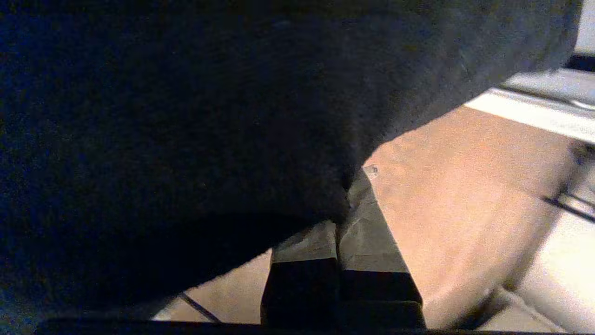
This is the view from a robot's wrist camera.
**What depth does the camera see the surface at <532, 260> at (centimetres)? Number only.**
196.5

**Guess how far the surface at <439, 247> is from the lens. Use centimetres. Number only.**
111.1

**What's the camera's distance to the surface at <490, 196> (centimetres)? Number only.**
124.2

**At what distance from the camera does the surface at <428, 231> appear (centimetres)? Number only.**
101.0

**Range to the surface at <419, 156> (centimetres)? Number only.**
81.8

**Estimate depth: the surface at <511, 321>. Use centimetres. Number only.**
180.9

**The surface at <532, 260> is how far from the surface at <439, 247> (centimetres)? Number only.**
136.4

